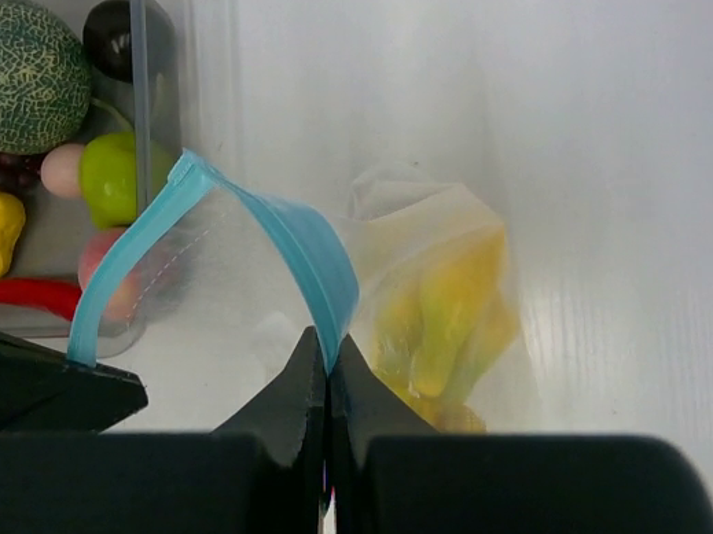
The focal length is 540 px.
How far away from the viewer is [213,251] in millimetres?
435

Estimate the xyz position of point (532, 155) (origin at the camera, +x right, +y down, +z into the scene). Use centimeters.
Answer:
(11.9, -7.5, 37.0)

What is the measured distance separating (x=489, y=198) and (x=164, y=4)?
0.325 m

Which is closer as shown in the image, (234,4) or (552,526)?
(552,526)

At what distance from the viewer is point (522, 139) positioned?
14.66 inches

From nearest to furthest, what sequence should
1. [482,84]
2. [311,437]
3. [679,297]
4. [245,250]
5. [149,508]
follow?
[149,508] → [311,437] → [679,297] → [482,84] → [245,250]

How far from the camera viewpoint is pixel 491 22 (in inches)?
14.99

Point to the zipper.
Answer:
(301,246)

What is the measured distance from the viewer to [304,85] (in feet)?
1.374

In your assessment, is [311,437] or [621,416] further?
[621,416]

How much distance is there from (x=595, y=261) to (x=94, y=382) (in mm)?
304

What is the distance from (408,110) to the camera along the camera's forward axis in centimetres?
39.5

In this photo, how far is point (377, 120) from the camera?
40.2cm

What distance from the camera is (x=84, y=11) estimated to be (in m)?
0.432

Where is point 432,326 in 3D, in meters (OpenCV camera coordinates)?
(0.051, 0.040, 0.366)

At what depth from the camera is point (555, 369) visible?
0.361m

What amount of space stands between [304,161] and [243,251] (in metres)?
0.086

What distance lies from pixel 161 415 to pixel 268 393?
39.5 cm
